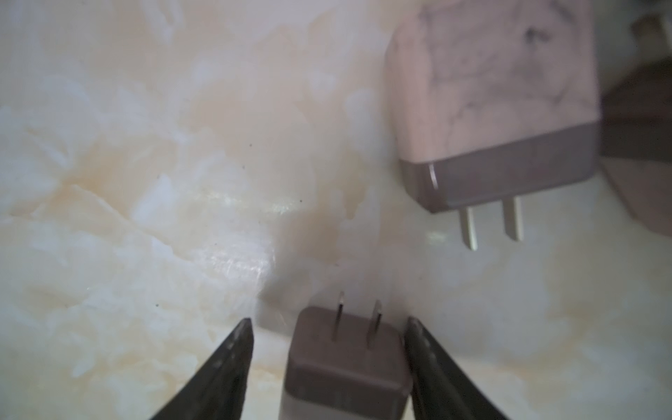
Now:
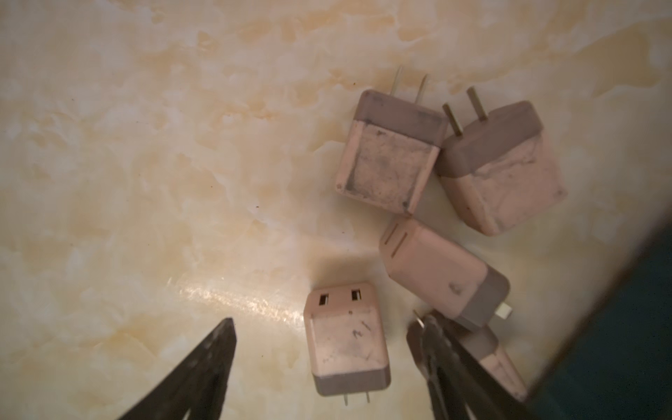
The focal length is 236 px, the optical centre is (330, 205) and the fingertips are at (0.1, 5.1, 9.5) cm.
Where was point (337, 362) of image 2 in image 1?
[482, 121]
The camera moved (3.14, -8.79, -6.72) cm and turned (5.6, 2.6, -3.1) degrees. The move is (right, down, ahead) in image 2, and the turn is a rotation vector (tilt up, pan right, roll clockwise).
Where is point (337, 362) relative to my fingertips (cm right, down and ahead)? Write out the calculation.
Match in image 1: (482, 121)
Lens distortion: small
Without the rotation = (482, 121) rotated by (-5.6, -2.6, 3.1) degrees = (467, 156)
Parallax in y = 156 - 362 = -206 px
Pixels from centre = 156 - 205 = -49 px
Depth = (focal length · move down - pixels from centre · move ahead) / parallax = (236 · (-8.79) - (-49) · (-6.72)) / (-206) = (-2074.44 - 329.28) / (-206) = -2403.72 / (-206) = 11.7 cm
Right of the camera ≈ 0.4 cm
Down from the camera ≈ 7.2 cm
From the fingertips = (right, down, depth) - fingertips = (0.4, 7.2, 11.7) - (0.1, 5.1, 9.5) = (0.3, 2.1, 2.2) cm
Between the fingers? no
